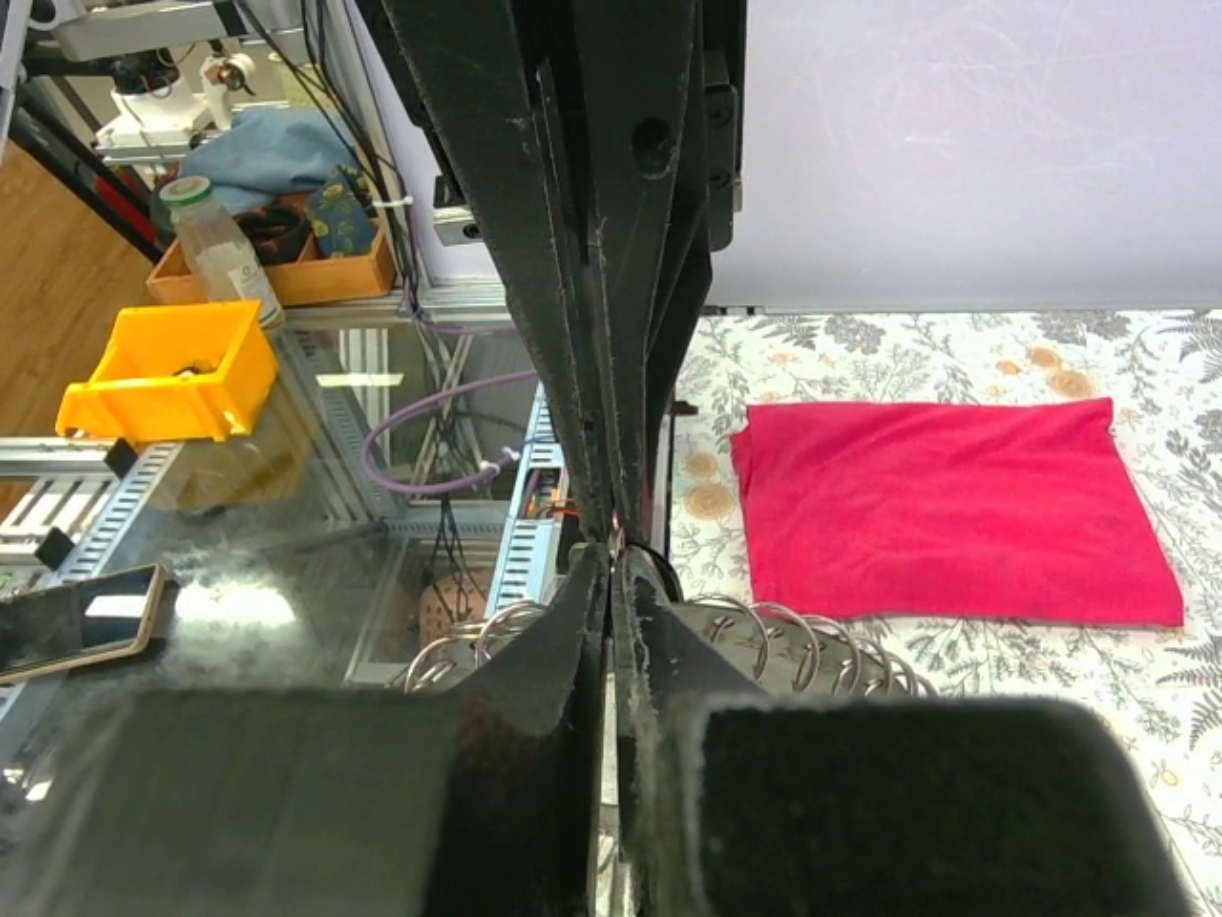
Input: Which side of the yellow bin @ column 155, row 390 would you tap to send it toward the middle of the picture, left or right?
Output: left
Input: After the wrist spins the camera 180 degrees about its viewing axis, where does the magenta cloth @ column 957, row 511 appear, left or right?
Output: left
Input: To slide the yellow bin @ column 155, row 390 away from the centre of the photo, which side of it should I push, left or right?
Output: right
